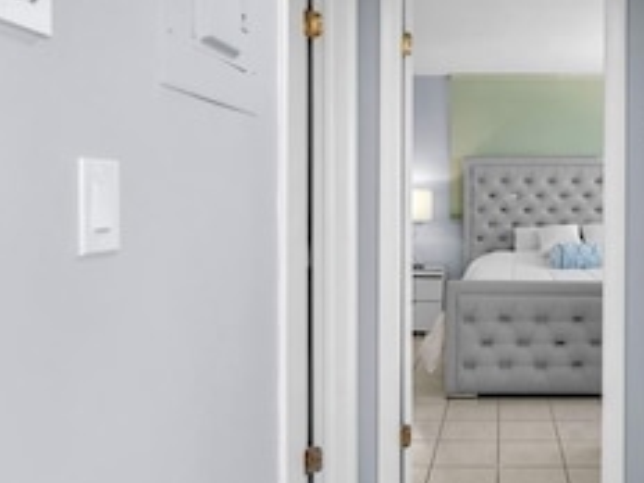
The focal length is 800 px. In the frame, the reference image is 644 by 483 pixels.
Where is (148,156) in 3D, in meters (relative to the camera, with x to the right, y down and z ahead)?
(-0.25, -0.13, 1.30)

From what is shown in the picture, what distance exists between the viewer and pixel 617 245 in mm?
2722

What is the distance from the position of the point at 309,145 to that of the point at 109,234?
5.73ft

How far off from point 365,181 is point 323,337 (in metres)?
0.57

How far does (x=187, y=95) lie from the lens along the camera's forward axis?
1432mm

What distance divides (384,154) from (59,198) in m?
1.95

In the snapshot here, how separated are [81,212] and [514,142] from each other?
20.9ft

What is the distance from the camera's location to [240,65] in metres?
1.65

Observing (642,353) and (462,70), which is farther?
(462,70)

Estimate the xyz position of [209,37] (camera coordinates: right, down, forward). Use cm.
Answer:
(-18, -36, 147)

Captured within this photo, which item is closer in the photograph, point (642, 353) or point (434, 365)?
point (642, 353)

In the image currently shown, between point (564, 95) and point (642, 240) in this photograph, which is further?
point (564, 95)

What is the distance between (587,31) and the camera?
5.14m

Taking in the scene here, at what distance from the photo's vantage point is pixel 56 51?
1.05m

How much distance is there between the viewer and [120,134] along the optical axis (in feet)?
3.99

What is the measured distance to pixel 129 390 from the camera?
1.26 m

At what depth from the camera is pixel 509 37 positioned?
5413 millimetres

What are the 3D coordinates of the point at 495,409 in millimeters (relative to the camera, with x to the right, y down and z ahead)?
(1030, 979, 4636)

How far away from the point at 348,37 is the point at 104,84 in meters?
1.77

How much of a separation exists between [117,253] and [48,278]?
6.7 inches

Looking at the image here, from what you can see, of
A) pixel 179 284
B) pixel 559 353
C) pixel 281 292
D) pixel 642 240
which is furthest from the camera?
pixel 559 353

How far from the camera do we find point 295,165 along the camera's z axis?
286 cm

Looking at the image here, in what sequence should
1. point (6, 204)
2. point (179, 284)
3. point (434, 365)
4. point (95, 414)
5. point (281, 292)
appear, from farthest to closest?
point (434, 365), point (281, 292), point (179, 284), point (95, 414), point (6, 204)
